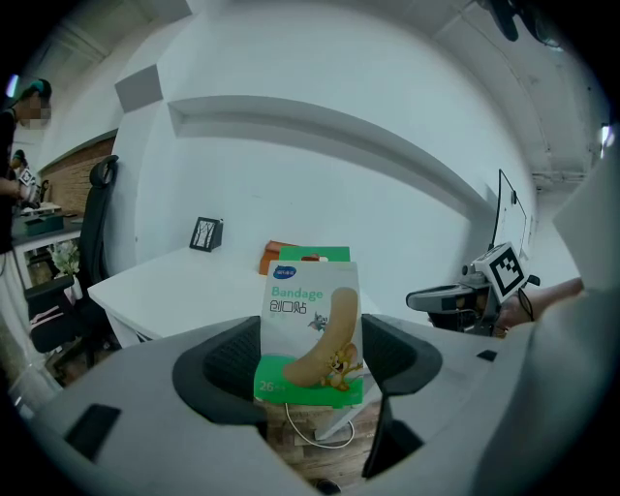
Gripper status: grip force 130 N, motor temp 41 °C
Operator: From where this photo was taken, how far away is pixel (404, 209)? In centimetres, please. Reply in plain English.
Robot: Close to 91.1cm.
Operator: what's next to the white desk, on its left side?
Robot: A black office chair.
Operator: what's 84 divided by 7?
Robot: 84 divided by 7 is 12.
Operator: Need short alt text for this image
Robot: Gripper holding a box of bandages near a white desk.
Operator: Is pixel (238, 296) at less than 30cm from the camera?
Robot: no
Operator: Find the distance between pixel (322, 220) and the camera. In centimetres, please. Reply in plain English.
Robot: Approximately 86.5cm.
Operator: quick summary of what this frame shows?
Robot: A black-jawed gripper holds a green and white bandage box in front of a white desk, with an office chair and a person off to the left and another gripper at the right.
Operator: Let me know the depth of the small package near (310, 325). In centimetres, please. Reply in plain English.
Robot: That's 9.4cm.
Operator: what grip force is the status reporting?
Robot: The reported grip force is 130 N.
